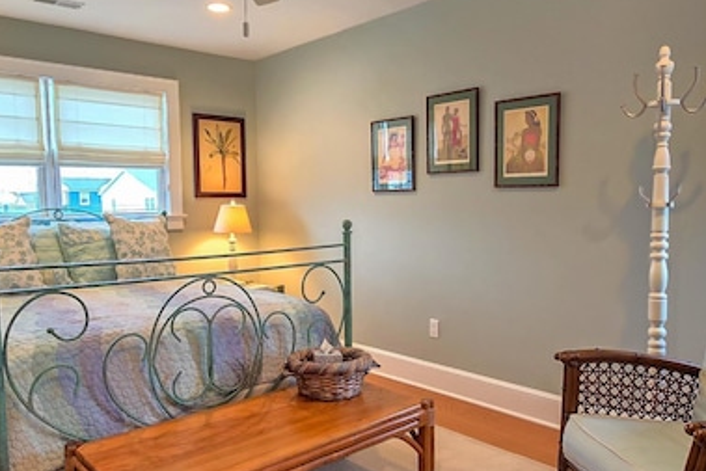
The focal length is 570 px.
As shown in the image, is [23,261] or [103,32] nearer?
[23,261]

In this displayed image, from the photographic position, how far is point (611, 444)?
1.90 meters

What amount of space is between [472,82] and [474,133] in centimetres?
30

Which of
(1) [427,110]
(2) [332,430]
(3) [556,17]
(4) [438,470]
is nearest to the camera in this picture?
(2) [332,430]

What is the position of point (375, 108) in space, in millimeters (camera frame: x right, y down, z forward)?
(137, -883, 4026)

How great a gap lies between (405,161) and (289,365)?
1912 mm

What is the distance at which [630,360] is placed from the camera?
7.32 feet

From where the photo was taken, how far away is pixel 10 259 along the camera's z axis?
9.89ft

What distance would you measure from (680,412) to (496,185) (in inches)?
61.9

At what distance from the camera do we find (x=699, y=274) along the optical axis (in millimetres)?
2743

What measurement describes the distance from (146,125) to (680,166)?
3484 millimetres

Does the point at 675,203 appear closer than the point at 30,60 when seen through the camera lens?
Yes

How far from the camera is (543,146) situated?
3.21 m

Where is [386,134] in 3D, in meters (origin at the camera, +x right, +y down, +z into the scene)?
(0.21, -0.69, 3.96)

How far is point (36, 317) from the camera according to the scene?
7.57ft

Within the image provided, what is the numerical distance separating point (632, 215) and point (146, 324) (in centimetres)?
234

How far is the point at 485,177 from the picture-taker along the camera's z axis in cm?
349

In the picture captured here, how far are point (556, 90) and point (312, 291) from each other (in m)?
2.39

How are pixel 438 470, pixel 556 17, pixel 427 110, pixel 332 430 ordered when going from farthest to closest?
1. pixel 427 110
2. pixel 556 17
3. pixel 438 470
4. pixel 332 430

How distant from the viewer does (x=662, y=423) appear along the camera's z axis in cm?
210

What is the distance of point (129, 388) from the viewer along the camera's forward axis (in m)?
2.03

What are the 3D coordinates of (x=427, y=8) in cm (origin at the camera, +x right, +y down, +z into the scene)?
(45, -142, 367)

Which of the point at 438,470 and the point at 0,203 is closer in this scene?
the point at 438,470
